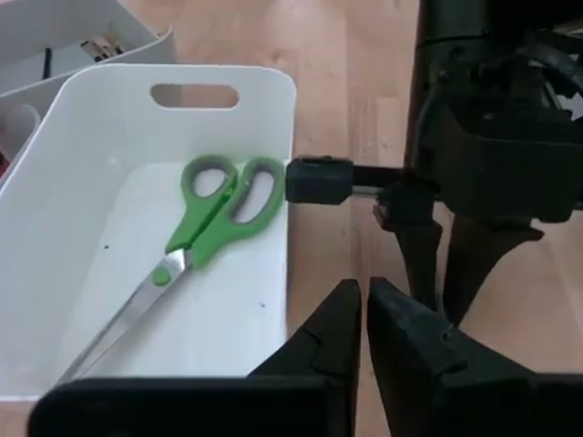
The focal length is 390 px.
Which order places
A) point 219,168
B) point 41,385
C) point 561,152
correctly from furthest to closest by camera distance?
1. point 219,168
2. point 41,385
3. point 561,152

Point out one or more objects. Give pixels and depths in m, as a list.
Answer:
- green-handled scissors (218, 219): 0.264 m

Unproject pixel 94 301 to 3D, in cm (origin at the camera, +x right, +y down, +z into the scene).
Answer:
(-11.5, 4.9, 23.9)

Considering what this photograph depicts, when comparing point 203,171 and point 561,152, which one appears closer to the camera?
point 561,152

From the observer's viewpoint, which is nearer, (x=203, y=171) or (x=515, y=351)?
(x=515, y=351)

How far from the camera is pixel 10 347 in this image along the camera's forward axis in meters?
0.189

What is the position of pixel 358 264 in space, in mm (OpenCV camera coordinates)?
(45, 30, 260)

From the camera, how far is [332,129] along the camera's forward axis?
0.343 m

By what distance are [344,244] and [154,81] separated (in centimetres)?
16.2

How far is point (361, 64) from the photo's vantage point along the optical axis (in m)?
0.406

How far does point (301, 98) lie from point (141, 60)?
0.489ft

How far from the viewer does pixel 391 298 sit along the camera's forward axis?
8.9 centimetres

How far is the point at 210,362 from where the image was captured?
0.709ft

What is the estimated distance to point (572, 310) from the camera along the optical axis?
23.7 centimetres

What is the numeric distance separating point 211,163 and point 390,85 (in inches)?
7.87

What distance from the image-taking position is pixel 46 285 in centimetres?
22.0

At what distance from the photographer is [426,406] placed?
0.201 feet

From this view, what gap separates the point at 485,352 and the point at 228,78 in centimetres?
23.5
